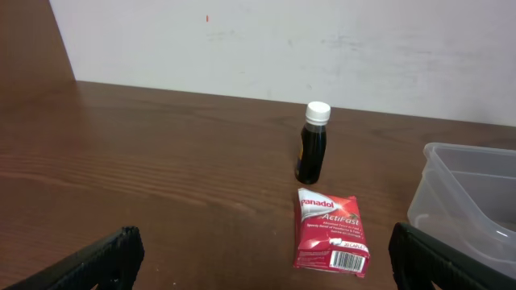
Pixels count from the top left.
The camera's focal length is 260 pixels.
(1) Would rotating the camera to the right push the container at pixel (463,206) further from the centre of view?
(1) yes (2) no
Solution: 2
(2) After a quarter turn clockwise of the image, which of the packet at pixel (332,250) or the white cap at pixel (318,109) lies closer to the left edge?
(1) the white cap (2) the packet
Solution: 2
